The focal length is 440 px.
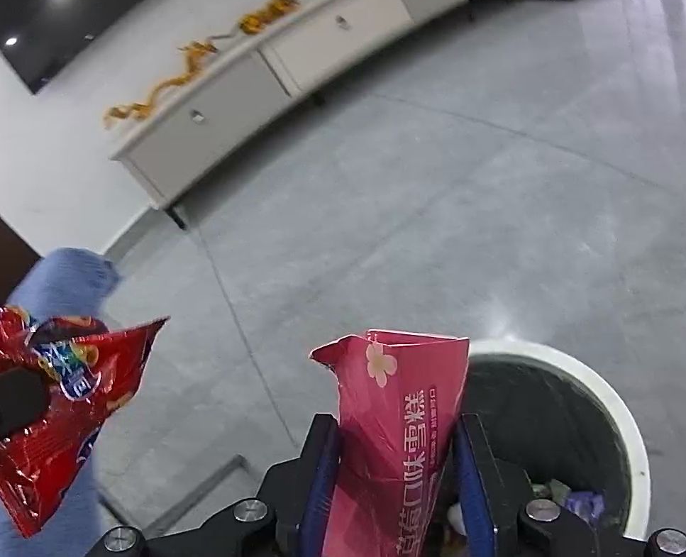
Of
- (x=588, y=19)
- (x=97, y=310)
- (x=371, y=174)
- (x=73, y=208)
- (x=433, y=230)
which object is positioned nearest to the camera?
(x=97, y=310)

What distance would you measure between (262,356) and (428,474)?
81.2cm

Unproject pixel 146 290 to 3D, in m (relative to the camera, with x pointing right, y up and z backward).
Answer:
(-0.690, -0.031, -1.428)

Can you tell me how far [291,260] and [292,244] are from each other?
5.6 cm

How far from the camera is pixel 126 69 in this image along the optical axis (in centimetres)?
146.4

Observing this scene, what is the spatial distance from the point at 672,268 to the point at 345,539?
26.26 inches

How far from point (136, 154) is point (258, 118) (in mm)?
465

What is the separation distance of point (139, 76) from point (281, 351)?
1358 mm

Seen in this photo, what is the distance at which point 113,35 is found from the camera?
1.370 metres

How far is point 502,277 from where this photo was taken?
2.301 ft

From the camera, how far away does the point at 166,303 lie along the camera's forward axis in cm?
128.2

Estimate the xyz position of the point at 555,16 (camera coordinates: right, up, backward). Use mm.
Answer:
(802, 1077, -1377)

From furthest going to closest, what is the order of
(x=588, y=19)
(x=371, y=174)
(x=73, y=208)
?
(x=73, y=208) → (x=588, y=19) → (x=371, y=174)

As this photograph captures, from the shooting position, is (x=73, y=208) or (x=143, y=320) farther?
(x=73, y=208)

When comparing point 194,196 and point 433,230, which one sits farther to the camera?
point 194,196

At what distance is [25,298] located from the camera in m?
0.446

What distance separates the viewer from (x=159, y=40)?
1463 millimetres

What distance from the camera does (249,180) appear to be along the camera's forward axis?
60.73 inches

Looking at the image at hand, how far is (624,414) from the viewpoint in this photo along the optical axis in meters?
0.238

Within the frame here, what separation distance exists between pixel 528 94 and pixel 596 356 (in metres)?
0.823

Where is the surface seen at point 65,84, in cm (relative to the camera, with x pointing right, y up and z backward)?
(-113.1, 79.0, -137.5)

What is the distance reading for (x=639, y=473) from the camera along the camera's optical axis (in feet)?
0.677

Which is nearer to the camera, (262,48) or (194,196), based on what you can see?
(262,48)
